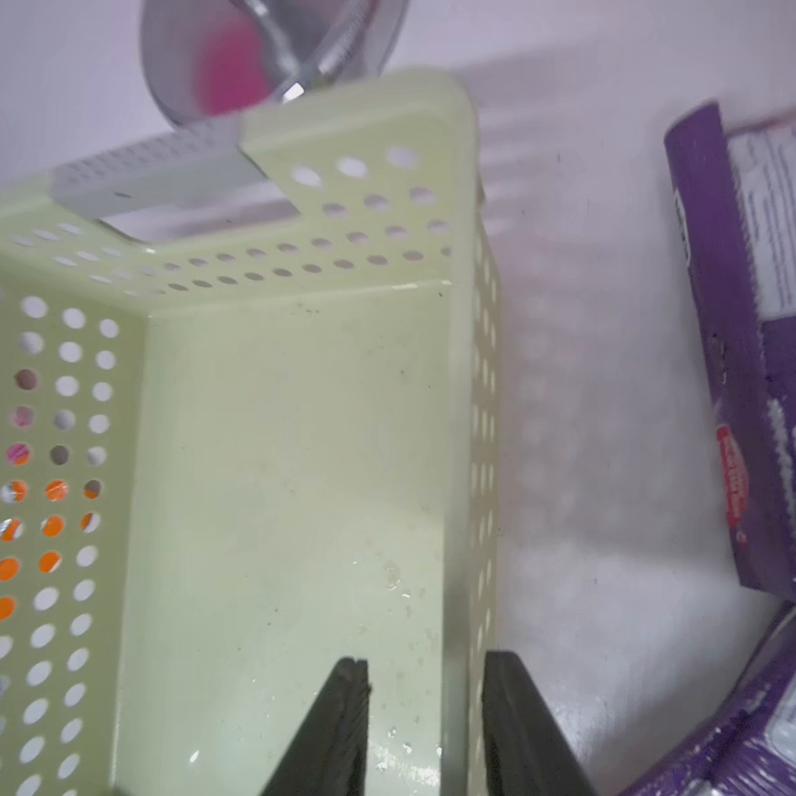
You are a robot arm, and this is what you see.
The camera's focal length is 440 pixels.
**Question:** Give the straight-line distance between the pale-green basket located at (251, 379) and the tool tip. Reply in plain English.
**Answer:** I estimate 14.4 centimeters.

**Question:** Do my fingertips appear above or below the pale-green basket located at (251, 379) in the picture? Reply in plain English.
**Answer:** In the picture, the fingertips are below the pale-green basket located at (251, 379).

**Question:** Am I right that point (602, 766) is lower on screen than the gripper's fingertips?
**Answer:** Yes.

